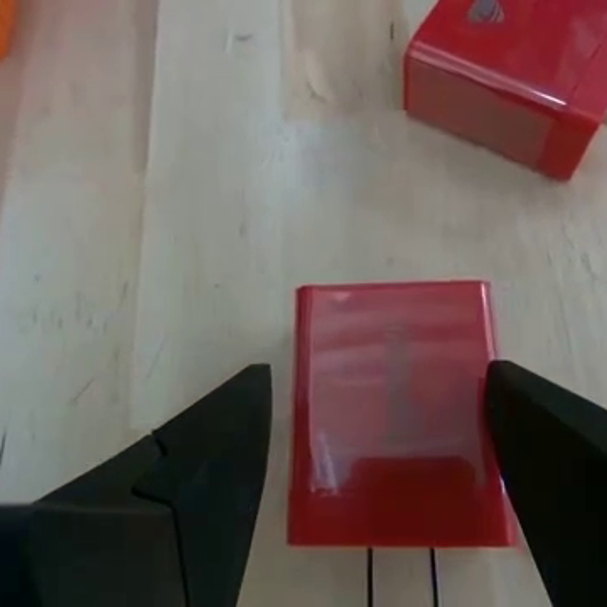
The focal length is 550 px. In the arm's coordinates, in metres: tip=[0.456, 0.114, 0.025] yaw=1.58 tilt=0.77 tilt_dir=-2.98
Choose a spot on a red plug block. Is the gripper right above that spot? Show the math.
Red plug block: pixel (392, 413)
Going straight down, the gripper lands at: (398, 410)
Error right in the image: about -0.002 m
Error up in the image: about -0.001 m
Image right, in the arm's axes = (cos(yaw), sin(yaw)) = (cos(1.58), sin(1.58)) = (-0.009, 1.000)
Image up, in the arm's axes = (-sin(yaw), cos(yaw)) = (-1.000, -0.009)
Move = error right * image right + error up * image up = -0.002 * (-0.009, 1.000) + (-0.001) * (-1.000, -0.009) = (0.001, -0.002) m
Goal = tip + move = (0.456, 0.114) + (0.001, -0.002) = (0.457, 0.112) m
Distance to move = sqrt(0.001^2 + (-0.002)^2) = 0.002 m
Lined up (within 0.02 m)? 0.002 < 0.02, so yes
